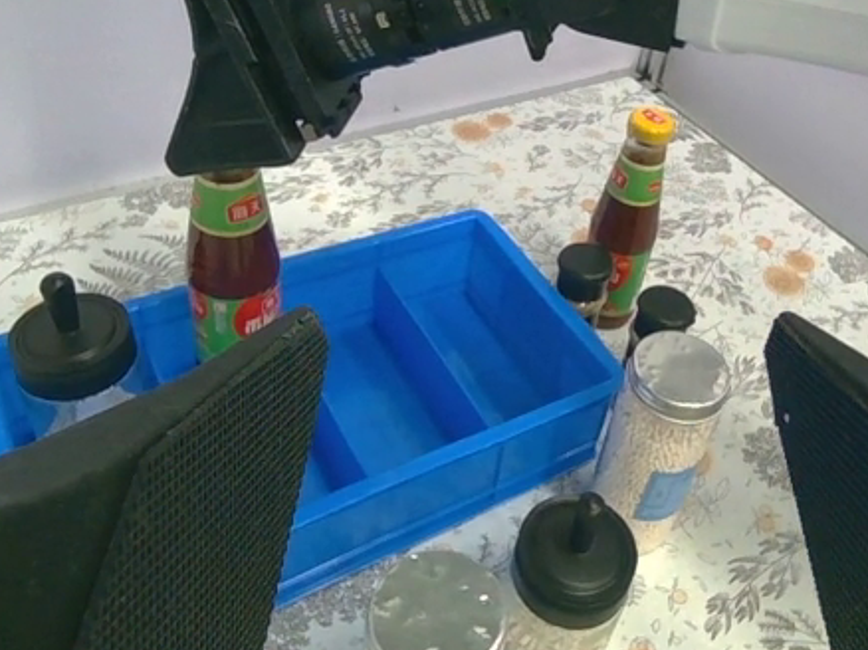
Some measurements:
For alignment with the silver lid located at (436, 605), would you move the gripper left or right? -> left
How far must I push the gripper forward so the fingertips line up with the silver lid located at (436, 605)? Use m. Leave out the unit. -> 0.021
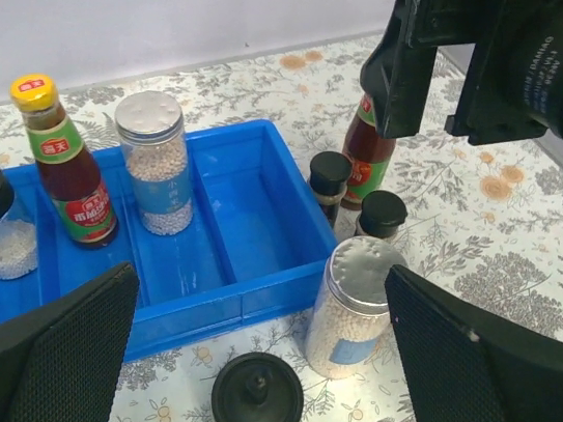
For alignment with the blue tray located at (192, 307), would you move the gripper left or right? -> left
How far must I push the gripper forward so the fingertips line up with the blue tray located at (192, 307)? Use m. Leave out the unit. -> 0.093
